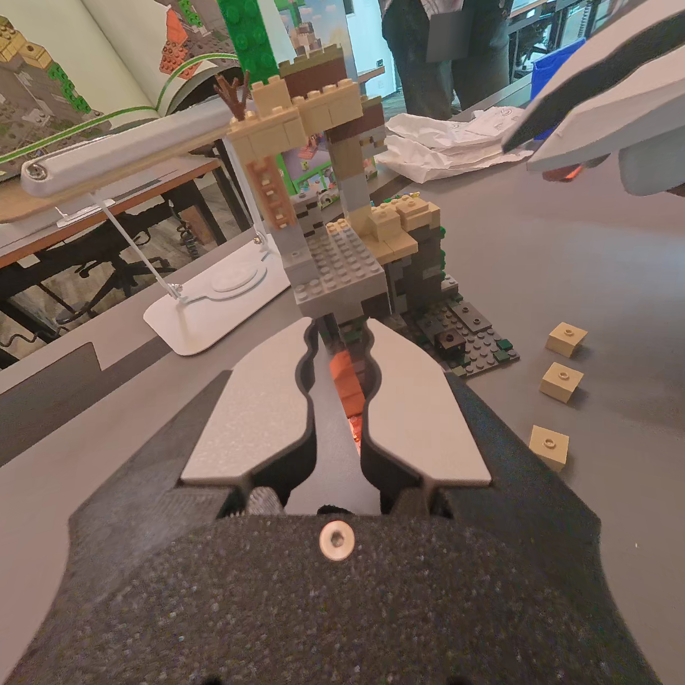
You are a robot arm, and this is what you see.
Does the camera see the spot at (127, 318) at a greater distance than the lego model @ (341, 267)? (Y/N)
Y.
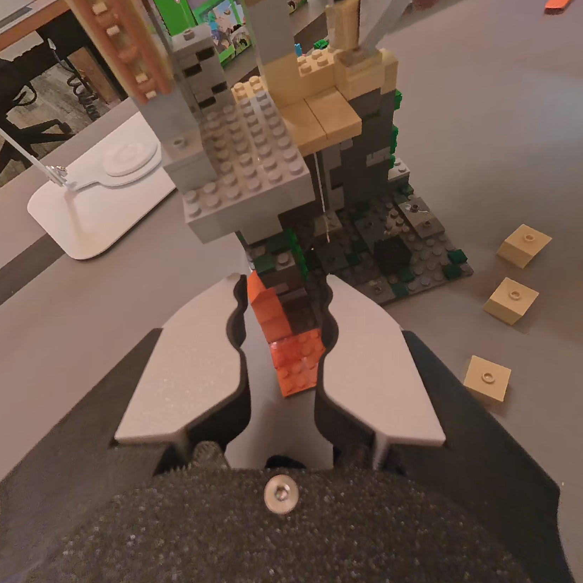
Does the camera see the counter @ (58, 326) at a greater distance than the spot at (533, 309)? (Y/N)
Y.
